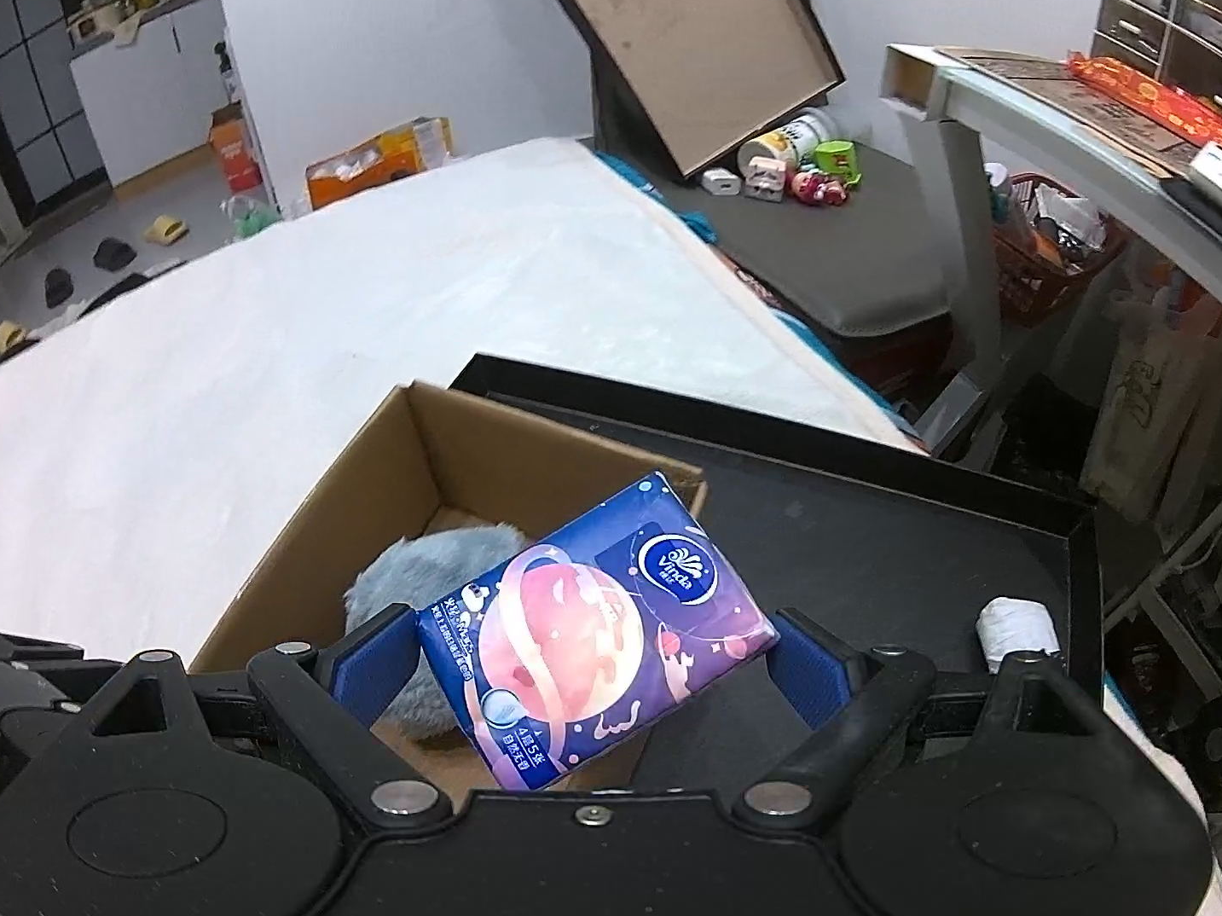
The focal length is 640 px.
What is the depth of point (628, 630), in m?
0.119
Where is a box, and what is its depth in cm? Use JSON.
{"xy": [437, 458], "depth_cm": 32.7}
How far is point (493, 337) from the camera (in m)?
0.475
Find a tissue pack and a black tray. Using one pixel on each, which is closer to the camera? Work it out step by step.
Tissue pack: pixel (564, 651), depth ≈ 11.8 cm
Black tray: pixel (891, 547), depth ≈ 33.2 cm
Comparison: 11.8 < 33.2
Answer: tissue pack
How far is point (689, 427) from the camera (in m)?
0.384
